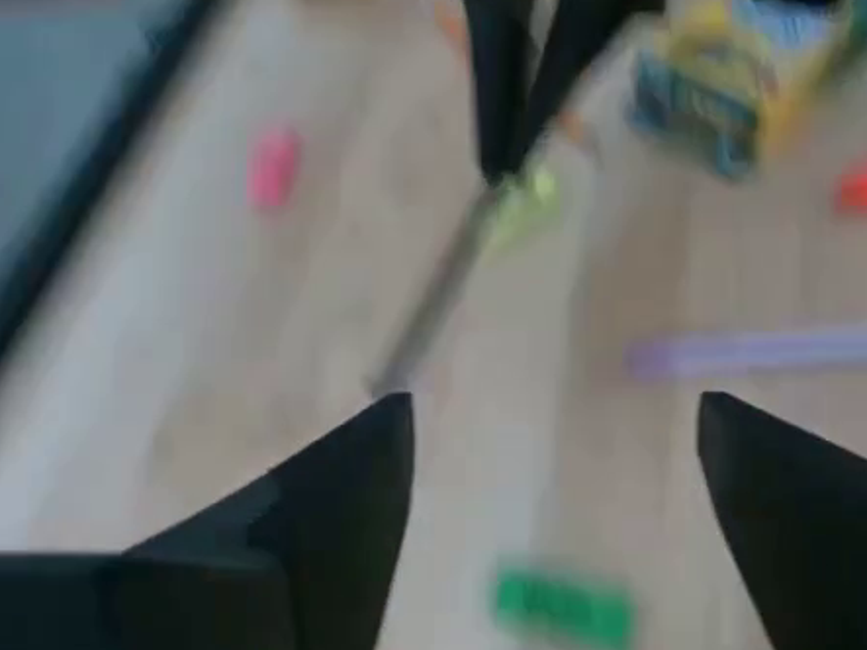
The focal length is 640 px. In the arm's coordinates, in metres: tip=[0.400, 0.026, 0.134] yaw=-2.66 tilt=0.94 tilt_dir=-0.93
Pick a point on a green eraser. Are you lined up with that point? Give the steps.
Green eraser: pixel (568, 607)
Going straight down, the gripper lands at: (616, 575)
Error right in the picture ≈ -0.017 m
Error up in the picture ≈ -0.010 m
Picture right, in the arm's axes = (cos(yaw), sin(yaw)) = (cos(-2.66), sin(-2.66)) = (-0.886, -0.463)
Picture up, in the arm's axes = (-sin(yaw), cos(yaw)) = (0.463, -0.886)
Move = error right · picture right + error up · picture up = -0.017 · (-0.886, -0.463) + (-0.010) · (0.463, -0.886) = (0.010, 0.017) m
Goal = tip + move = (0.400, 0.026) + (0.010, 0.017) = (0.410, 0.043) m
Distance to move = √(0.010² + 0.017²) = 0.01972 m
Lined up (within 0.02 m)? 0.01972 < 0.02, so yes
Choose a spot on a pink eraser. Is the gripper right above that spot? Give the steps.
Pink eraser: pixel (273, 163)
Going straight down, the gripper lands at: (616, 575)
Error right in the picture ≈ -0.172 m
Error up in the picture ≈ 0.229 m
Picture right, in the arm's axes = (cos(yaw), sin(yaw)) = (cos(-2.66), sin(-2.66)) = (-0.886, -0.463)
Picture up, in the arm's axes = (-sin(yaw), cos(yaw)) = (0.463, -0.886)
Move = error right · picture right + error up · picture up = -0.172 · (-0.886, -0.463) + 0.229 · (0.463, -0.886) = (0.258, -0.123) m
Goal = tip + move = (0.400, 0.026) + (0.258, -0.123) = (0.658, -0.097) m
Distance to move = √(0.258² + (-0.123)²) = 0.286 m
Lined up (within 0.02 m)? 0.286 ≥ 0.02, so no
